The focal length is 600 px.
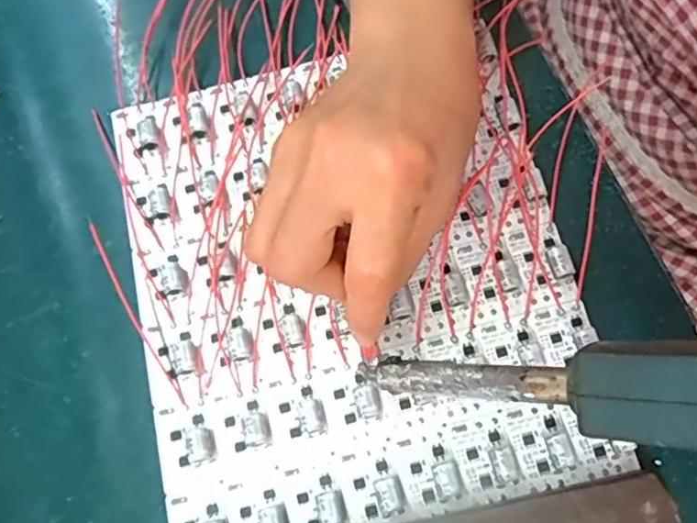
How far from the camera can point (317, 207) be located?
8.68 inches

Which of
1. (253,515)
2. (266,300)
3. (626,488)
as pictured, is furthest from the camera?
(266,300)

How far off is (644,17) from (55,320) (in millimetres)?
310

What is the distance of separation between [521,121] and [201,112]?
6.38 inches

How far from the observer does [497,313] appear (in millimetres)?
273

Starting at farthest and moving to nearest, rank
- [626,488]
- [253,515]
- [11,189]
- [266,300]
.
[11,189] > [266,300] > [253,515] > [626,488]

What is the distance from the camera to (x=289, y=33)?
335mm

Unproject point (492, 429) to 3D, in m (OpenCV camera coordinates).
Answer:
(0.063, 0.074, 0.256)

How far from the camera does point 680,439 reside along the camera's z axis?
15.5 centimetres

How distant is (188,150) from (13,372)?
0.137 metres

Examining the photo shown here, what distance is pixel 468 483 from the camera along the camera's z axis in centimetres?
25.1

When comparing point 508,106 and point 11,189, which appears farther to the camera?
point 11,189

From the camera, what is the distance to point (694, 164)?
0.314m

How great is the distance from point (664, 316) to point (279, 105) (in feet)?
0.705

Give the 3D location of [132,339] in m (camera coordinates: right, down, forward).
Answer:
(-0.104, 0.038, 0.292)

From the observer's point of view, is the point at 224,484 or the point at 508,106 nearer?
the point at 224,484

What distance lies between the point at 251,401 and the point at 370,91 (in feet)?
0.475

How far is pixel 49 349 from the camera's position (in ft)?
0.968

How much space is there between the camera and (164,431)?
0.893ft

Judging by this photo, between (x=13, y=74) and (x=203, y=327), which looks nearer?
(x=203, y=327)

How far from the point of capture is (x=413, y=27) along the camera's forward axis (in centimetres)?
25.2

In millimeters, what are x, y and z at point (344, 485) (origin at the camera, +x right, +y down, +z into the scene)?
(-2, 98, 256)

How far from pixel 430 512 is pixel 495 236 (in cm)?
13.0
